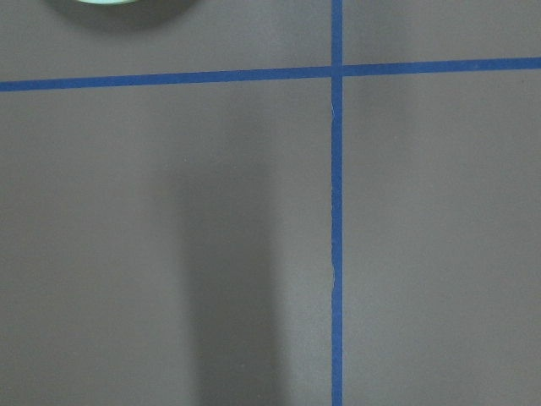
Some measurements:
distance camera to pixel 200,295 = 39.3 cm
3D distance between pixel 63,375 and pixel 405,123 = 43.4 cm
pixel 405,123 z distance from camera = 36.5 cm
